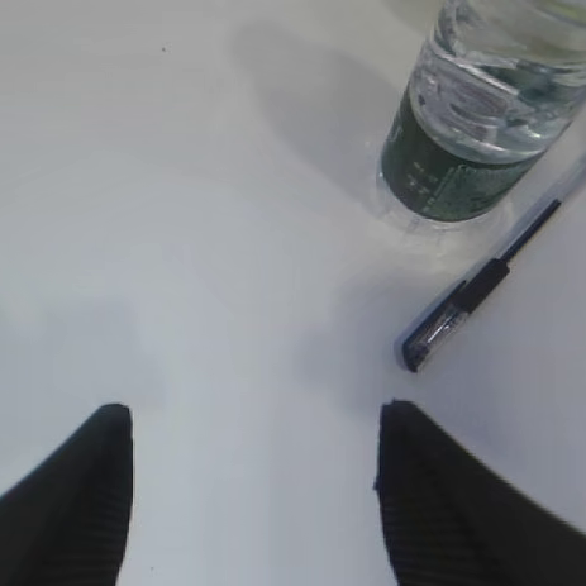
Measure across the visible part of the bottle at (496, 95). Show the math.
True size ≈ 5.5 cm
Edges: (418, 61), (566, 126)
Size in pixels = √((566 − 418)² + (126 − 61)²) = 162 px
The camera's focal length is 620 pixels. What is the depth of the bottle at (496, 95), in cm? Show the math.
Depth = focal length × true size / size in pixels = 620 × 5.5 / 162 = 21.0 cm
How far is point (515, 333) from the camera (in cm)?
29.4
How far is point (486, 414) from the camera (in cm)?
28.4
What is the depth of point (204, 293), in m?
0.303
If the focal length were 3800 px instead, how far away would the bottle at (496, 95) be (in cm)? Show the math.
Depth = focal length × true size / size in pixels = 3800 × 5.5 / 162 = 129.0 cm
